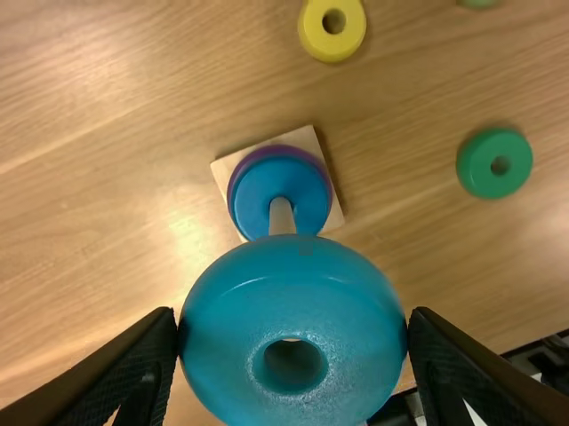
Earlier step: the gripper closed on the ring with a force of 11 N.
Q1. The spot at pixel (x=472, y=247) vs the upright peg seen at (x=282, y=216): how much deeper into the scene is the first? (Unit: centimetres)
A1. 11.5

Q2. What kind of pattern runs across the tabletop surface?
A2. Wood grain

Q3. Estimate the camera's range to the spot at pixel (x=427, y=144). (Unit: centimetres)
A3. 28.6

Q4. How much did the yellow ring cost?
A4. The photo can't show what the yellow ring cost, so I can't tell.

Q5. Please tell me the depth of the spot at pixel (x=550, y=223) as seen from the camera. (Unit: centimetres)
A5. 30.8

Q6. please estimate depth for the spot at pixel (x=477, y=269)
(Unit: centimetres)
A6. 31.7

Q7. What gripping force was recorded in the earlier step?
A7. The recorded gripping force was 11 N.

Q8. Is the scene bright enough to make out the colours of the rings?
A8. Yes, the scene is well lit and the ring colours are easy to make out.

